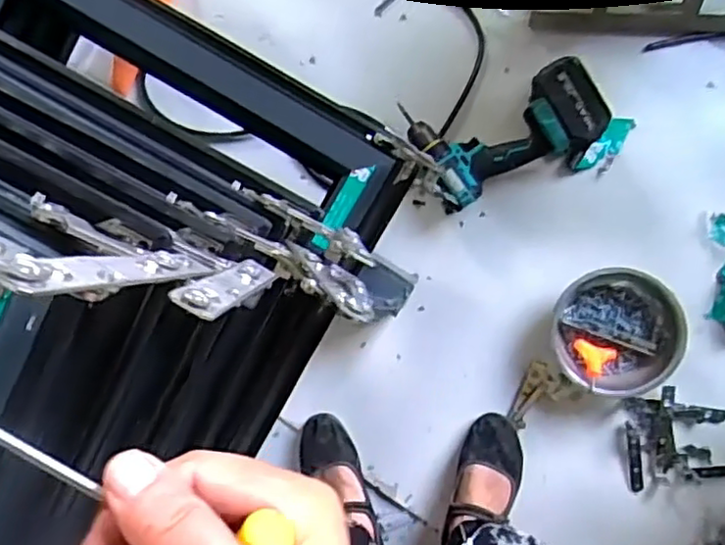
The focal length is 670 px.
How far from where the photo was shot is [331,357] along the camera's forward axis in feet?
3.502

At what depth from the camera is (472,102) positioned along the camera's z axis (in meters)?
0.996

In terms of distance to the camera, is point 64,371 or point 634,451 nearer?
point 64,371

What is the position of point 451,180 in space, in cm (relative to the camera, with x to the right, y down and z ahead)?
(12.7, -13.1, 95.6)

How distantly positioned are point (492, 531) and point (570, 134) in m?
0.562

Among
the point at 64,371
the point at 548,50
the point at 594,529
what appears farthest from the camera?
the point at 594,529

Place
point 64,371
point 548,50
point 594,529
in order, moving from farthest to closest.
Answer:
point 594,529 > point 548,50 > point 64,371

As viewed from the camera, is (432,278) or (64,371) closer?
(64,371)

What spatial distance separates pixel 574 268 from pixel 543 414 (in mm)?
268

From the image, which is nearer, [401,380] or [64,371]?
[64,371]

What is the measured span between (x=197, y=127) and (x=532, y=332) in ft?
2.014

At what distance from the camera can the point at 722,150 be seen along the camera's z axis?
3.171 feet

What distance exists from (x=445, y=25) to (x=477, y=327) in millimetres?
452

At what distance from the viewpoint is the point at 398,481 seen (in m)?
1.071

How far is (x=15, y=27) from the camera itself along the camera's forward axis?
2.707ft

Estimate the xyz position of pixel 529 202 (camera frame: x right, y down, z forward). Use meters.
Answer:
(0.250, -0.105, 0.997)

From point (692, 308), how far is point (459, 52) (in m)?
0.512

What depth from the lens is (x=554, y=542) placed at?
1.099 m

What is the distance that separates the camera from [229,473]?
0.224 m

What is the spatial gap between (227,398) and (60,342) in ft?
0.866

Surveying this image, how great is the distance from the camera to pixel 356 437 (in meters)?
1.078

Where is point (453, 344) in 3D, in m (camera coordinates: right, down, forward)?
(0.139, 0.111, 1.023)

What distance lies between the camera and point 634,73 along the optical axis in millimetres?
970
